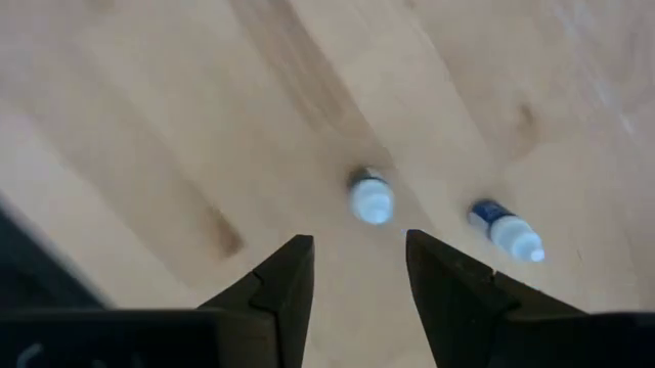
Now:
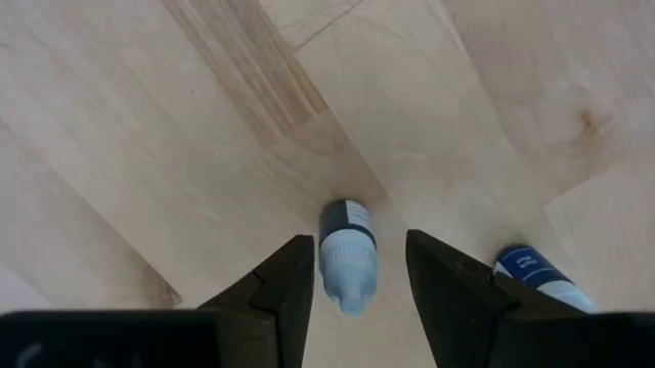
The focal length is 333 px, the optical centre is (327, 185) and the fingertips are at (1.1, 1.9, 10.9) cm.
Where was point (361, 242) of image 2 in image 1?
[379, 188]
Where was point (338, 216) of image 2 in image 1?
[362, 175]
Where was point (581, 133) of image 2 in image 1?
[524, 122]
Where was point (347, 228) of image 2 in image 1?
[370, 178]
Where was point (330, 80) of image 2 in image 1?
[358, 88]
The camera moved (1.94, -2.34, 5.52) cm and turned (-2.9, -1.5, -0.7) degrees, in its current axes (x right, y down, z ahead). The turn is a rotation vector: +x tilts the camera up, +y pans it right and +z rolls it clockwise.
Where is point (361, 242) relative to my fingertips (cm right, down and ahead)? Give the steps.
In image 1: (379, 188)
Lens distortion: small
Without the rotation = (379, 188) rotated by (2.9, 1.5, 0.7) degrees = (388, 172)
Parallax in y = 172 − 242 = -70 px
Pixels from centre = 172 − 185 = -13 px
Depth = (focal length × move down − pixels from centre × move ahead) / parallax = (333 × (-2.34) − (-13) × 5.52) / (-70) = (-779.22 − (-71.76)) / (-70) = -707.46 / (-70) = 10.1 cm
Right of the camera = (x − centre x) × depth / focal length = (361 − 327) × 10.1 / 333 = 1.0 cm
Down from the camera = (y − centre y) × depth / focal length = (242 − 185) × 10.1 / 333 = 1.7 cm
From the fingertips = (right, down, depth) − fingertips = (1.0, 1.7, 10.1) − (1.1, 1.9, 10.9) = (-0.1, -0.2, -0.8) cm
Would closing now pinch that exact spot? yes
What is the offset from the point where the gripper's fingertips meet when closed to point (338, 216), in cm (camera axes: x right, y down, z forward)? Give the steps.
In image 1: (362, 175)
Lens distortion: small
Without the rotation = (362, 175) rotated by (2.9, 1.5, 0.7) degrees = (371, 159)
Parallax in y = 159 − 216 = -57 px
Pixels from centre = 159 − 185 = -26 px
Depth = (focal length × move down − pixels from centre × move ahead) / parallax = (333 × (-2.34) − (-26) × 5.52) / (-57) = (-779.22 − (-143.52)) / (-57) = -635.7 / (-57) = 11.2 cm
Right of the camera = (x − centre x) × depth / focal length = (338 − 327) × 11.2 / 333 = 0.4 cm
Down from the camera = (y − centre y) × depth / focal length = (216 − 185) × 11.2 / 333 = 1.0 cm
From the fingertips = (right, down, depth) − fingertips = (0.4, 1.0, 11.2) − (1.1, 1.9, 10.9) = (-0.7, -0.9, 0.3) cm
Would closing now pinch that exact spot? yes
